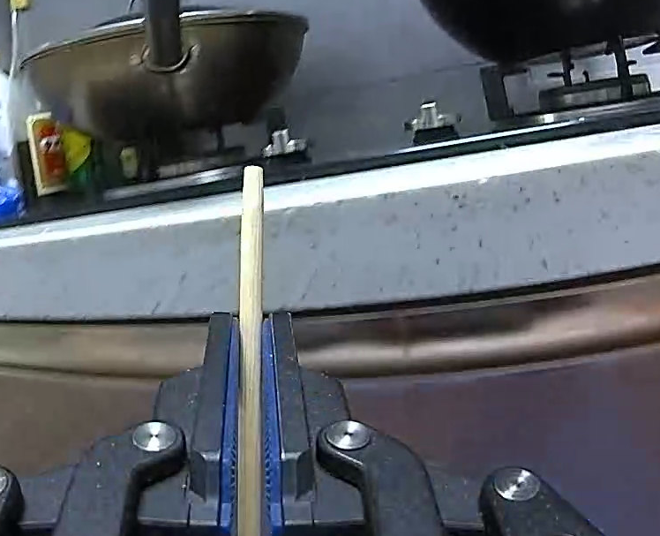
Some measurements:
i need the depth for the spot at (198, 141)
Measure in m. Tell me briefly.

The estimated depth of the spot at (198, 141) from the camera is 0.582 m.

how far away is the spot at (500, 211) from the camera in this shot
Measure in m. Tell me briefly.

The z-distance from the camera to the spot at (500, 211) is 0.189 m.

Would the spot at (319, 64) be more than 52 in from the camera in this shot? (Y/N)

N

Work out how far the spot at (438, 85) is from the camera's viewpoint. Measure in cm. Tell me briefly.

From the viewpoint of this photo, the spot at (438, 85) is 72.4 cm away.

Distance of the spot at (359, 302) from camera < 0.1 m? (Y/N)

N

